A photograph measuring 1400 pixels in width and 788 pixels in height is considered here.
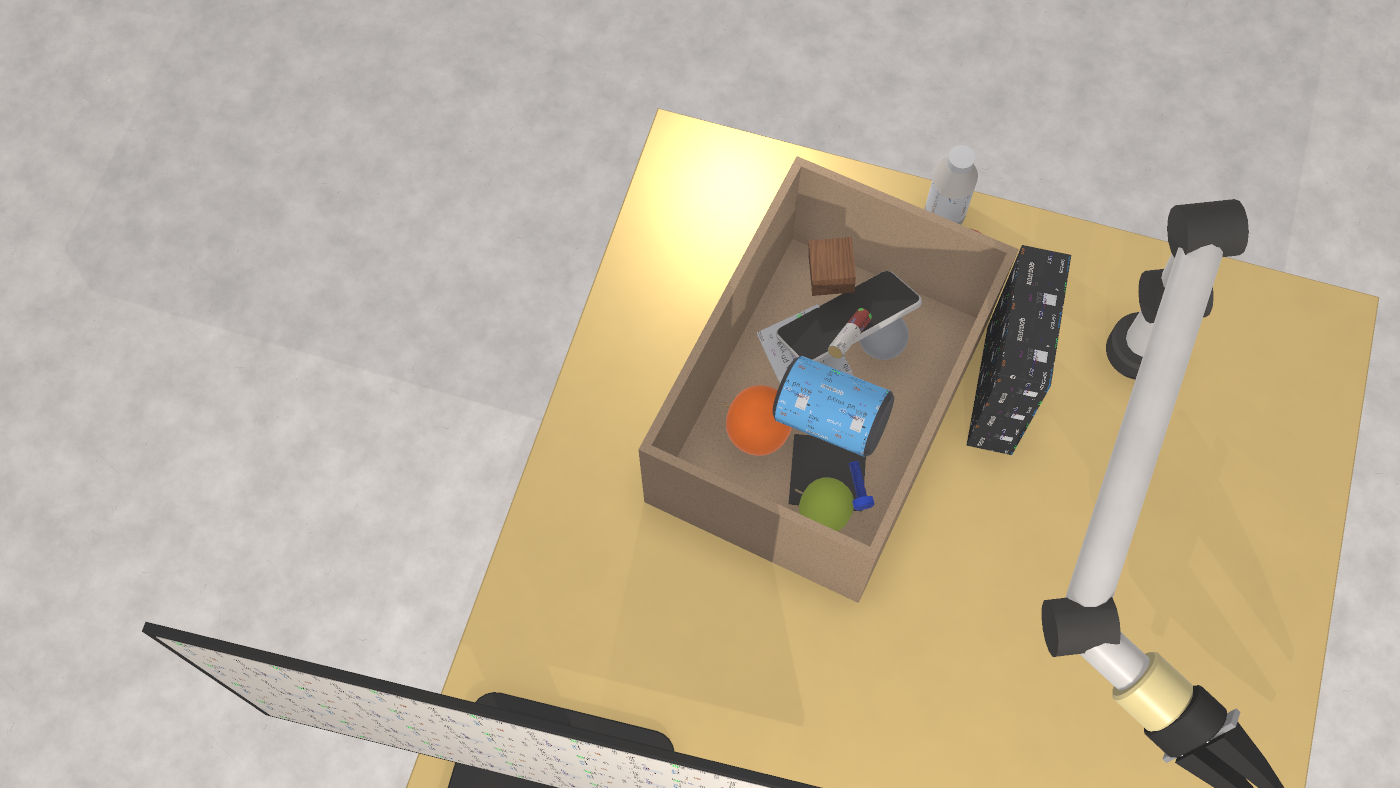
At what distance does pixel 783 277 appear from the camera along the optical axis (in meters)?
1.774

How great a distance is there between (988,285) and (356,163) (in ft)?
4.782

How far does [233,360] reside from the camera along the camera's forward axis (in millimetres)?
2595

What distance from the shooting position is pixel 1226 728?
1.424 m

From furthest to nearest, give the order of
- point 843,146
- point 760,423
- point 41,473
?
point 843,146, point 41,473, point 760,423

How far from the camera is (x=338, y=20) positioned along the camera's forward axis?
2.862 meters

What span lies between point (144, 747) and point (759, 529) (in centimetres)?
128.2

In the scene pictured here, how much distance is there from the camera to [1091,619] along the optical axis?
4.702 feet

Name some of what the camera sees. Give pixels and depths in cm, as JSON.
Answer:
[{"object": "ball", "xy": [887, 341], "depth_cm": 168.8}, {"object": "bottle", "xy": [953, 185], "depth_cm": 171.2}]

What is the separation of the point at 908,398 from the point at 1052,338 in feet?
0.772

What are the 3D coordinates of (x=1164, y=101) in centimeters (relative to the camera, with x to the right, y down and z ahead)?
(86.1, -54.2, 279.2)

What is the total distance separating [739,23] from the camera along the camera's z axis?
112.54 inches

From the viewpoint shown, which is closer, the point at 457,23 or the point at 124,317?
the point at 124,317

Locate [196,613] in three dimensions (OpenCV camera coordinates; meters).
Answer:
(-0.812, 0.354, 2.427)

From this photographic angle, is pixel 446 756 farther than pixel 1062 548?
No

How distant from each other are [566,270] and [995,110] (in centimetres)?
84.9

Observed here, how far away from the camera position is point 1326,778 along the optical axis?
7.638ft

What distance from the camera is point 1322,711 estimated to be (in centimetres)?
236.7
